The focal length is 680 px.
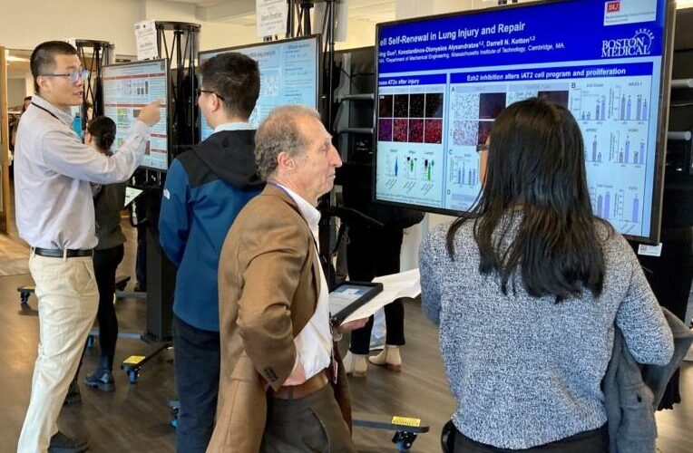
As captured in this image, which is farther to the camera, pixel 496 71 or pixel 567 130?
pixel 496 71

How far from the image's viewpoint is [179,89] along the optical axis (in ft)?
13.4

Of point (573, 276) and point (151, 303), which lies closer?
point (573, 276)

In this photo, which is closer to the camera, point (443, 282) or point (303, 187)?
point (443, 282)

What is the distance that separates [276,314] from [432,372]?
269 cm

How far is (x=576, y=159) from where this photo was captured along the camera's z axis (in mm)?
1271

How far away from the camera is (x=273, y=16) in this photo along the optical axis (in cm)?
333

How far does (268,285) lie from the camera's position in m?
1.36

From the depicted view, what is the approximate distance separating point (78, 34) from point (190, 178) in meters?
8.34

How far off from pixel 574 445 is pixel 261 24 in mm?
2659

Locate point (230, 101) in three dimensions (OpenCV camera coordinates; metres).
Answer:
(-0.34, -0.37, 2.02)

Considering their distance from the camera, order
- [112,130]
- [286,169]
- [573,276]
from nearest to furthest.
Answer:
1. [573,276]
2. [286,169]
3. [112,130]

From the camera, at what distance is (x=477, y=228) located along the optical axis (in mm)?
1283

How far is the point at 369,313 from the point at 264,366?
42cm

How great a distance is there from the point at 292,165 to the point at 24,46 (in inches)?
339

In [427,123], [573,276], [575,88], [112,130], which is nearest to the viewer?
[573,276]

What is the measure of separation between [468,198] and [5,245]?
7.31m

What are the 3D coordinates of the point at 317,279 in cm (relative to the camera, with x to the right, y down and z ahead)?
(-6, 12, 153)

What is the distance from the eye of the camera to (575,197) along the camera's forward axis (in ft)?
4.13

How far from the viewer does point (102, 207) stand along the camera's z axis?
145 inches

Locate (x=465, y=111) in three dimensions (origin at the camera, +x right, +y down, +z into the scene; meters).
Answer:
(0.38, -0.37, 2.18)

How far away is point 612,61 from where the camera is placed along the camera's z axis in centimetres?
179

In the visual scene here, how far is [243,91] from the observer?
2018 mm
